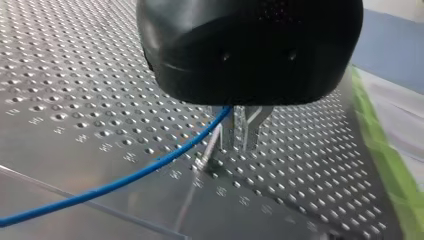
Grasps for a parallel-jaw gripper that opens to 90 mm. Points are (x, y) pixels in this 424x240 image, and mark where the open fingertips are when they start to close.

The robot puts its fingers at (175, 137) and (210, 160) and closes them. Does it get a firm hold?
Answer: No

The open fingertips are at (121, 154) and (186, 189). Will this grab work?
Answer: Yes

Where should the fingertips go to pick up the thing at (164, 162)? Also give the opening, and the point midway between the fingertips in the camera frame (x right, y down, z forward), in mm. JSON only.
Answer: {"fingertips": [[147, 157], [172, 178]], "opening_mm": 28, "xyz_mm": [-44, 31, 243]}

